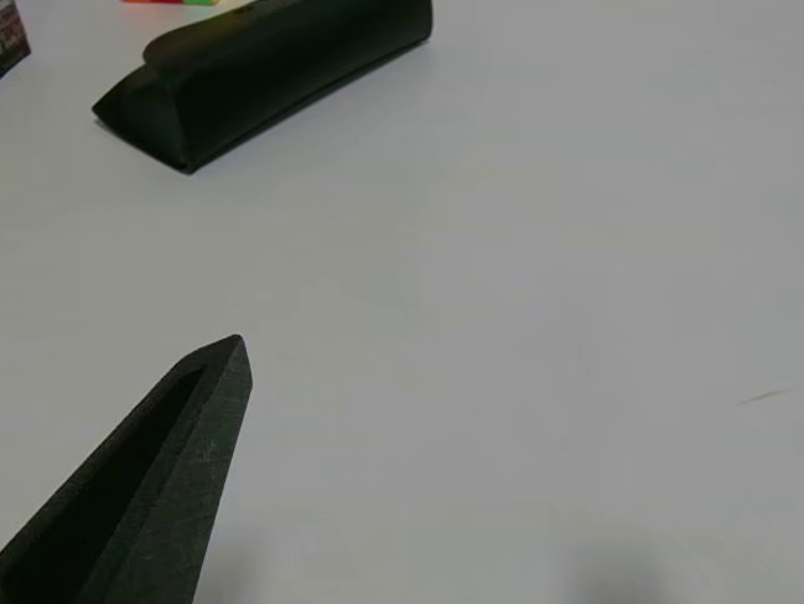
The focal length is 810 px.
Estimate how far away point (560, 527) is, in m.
0.211
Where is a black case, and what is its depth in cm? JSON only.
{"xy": [266, 63], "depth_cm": 34.4}
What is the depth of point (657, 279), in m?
0.298
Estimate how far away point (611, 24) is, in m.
0.491
